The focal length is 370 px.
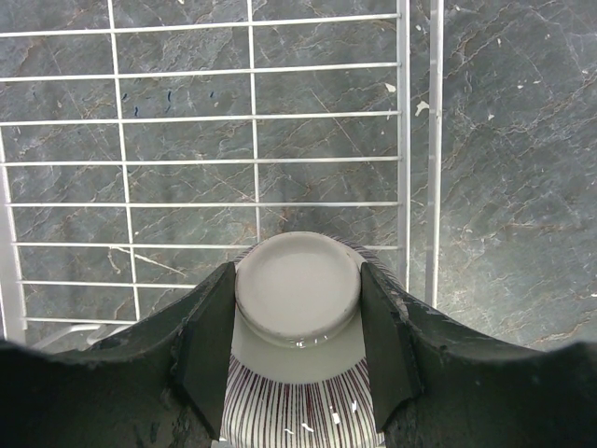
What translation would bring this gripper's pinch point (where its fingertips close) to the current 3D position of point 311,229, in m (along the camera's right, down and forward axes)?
(0.007, -0.015, 0.115)

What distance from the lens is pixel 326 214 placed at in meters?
0.262

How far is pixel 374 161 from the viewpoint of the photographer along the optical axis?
0.254 meters

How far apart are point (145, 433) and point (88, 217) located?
0.842ft

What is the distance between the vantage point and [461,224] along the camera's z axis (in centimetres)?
25.4

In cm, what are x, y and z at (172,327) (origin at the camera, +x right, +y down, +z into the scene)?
(-3.1, 2.4, 8.5)

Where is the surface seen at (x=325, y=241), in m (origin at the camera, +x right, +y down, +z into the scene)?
(0.009, 0.007, 0.151)

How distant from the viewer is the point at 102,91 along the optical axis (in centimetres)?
26.5

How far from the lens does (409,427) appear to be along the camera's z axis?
0.266 ft

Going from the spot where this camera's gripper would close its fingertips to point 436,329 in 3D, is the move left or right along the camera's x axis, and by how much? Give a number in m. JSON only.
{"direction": "right", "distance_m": 0.032}

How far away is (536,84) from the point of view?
0.238 metres

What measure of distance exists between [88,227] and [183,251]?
0.078 meters

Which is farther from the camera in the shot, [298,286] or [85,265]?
[85,265]

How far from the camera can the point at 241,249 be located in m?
0.271

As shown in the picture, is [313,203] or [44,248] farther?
[44,248]

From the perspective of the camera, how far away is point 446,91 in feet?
0.801

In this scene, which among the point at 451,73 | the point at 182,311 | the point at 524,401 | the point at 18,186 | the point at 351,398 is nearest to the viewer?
the point at 524,401

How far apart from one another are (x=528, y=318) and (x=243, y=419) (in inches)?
8.62

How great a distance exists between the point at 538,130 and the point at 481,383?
0.819 ft

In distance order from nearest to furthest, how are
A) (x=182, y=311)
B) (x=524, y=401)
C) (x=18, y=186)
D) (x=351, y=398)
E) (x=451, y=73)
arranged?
1. (x=524, y=401)
2. (x=182, y=311)
3. (x=351, y=398)
4. (x=451, y=73)
5. (x=18, y=186)

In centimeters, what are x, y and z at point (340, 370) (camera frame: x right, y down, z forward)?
(1.3, 5.4, 13.3)

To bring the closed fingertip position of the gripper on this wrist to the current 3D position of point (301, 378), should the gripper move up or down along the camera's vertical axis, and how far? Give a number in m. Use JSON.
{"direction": "down", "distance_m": 0.037}

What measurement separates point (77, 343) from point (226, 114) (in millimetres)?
219

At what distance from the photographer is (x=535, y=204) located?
24.8 centimetres

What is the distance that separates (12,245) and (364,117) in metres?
0.250

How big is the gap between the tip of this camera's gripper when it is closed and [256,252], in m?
0.018

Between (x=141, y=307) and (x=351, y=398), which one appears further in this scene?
(x=141, y=307)
